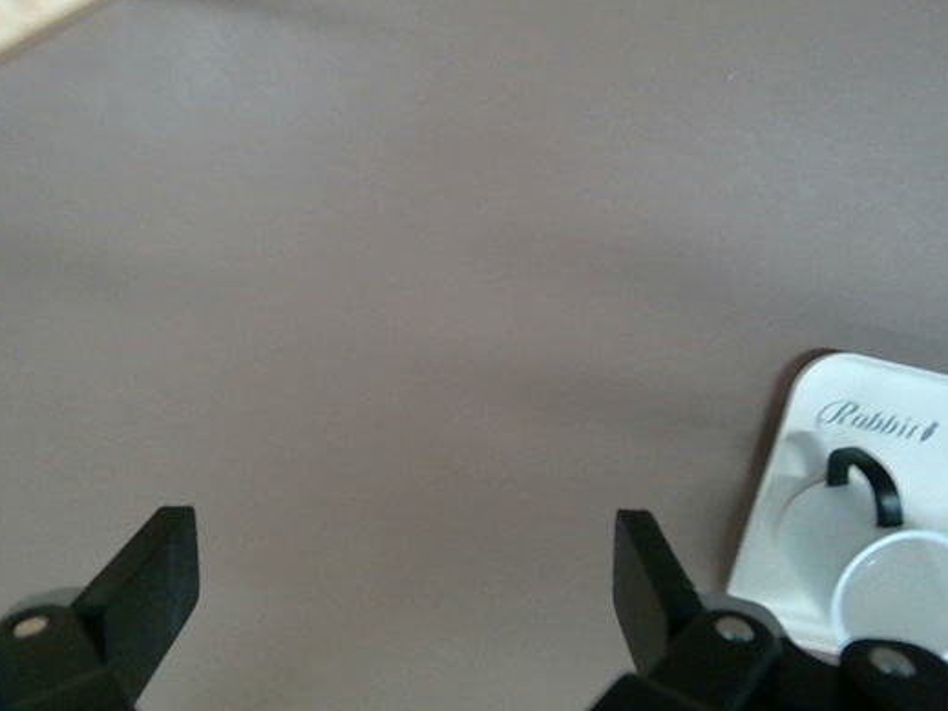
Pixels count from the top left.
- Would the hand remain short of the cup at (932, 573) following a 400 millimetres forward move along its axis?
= No
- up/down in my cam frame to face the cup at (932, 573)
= down
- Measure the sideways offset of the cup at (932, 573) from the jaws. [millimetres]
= 320 right
